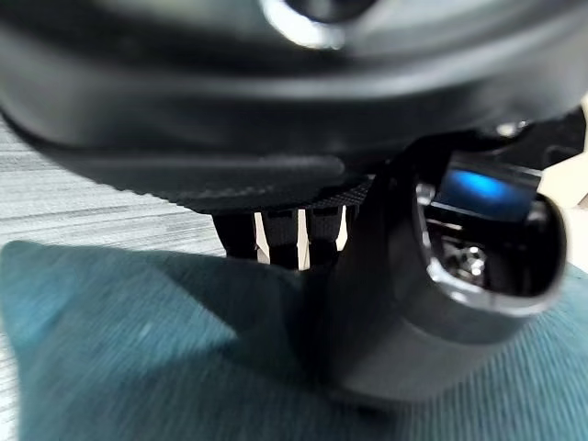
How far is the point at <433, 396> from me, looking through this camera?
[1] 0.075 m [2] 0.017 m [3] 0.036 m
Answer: [1]
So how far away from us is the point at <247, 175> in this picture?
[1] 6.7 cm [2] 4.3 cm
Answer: [1]
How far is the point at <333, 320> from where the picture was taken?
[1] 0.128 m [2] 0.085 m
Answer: [2]
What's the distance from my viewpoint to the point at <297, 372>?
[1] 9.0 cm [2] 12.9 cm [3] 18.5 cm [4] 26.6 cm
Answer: [1]
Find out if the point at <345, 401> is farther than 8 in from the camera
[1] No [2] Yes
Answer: [1]
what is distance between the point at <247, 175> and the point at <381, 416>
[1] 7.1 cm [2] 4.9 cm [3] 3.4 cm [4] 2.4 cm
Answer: [1]
